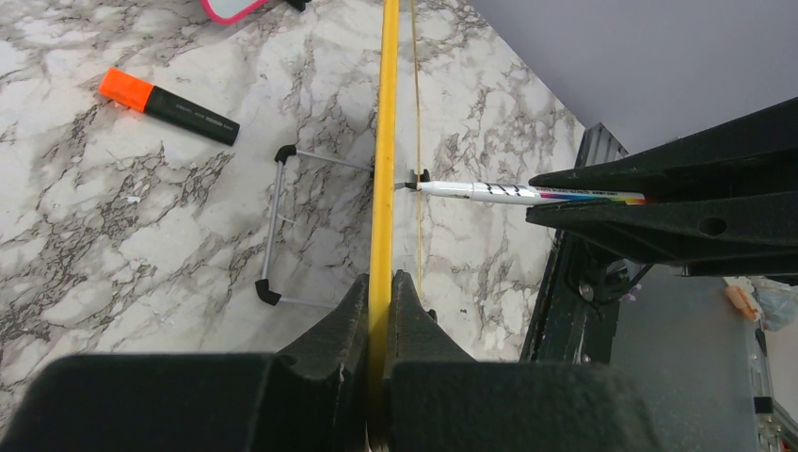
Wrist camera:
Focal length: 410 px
Relative to the orange cap at (123, 88), is the camera's pointing error a leftward one?
No
Suppose someone insists the yellow strip at (380, 272) is not closer to the camera than the orange cap at (123, 88). Are they wrong or right?
Wrong
With the origin at the yellow strip at (380, 272) and x increasing to the right in the image, is the orange cap at (123, 88)'s x coordinate positive or negative?
Negative
